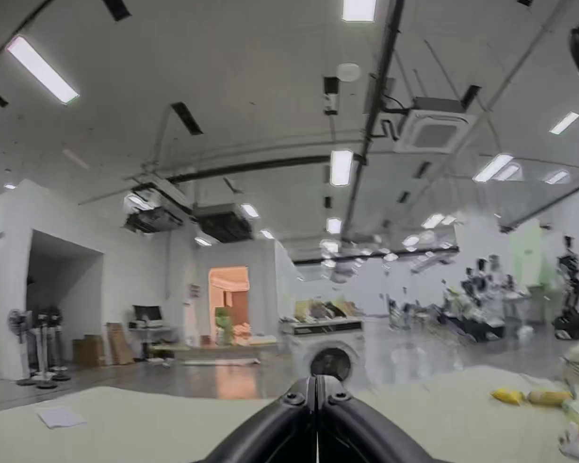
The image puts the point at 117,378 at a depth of 3.31 meters.
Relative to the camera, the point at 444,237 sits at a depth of 8.30 meters.
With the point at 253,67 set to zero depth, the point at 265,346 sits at -2.64 meters.
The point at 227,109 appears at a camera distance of 5.55 meters.
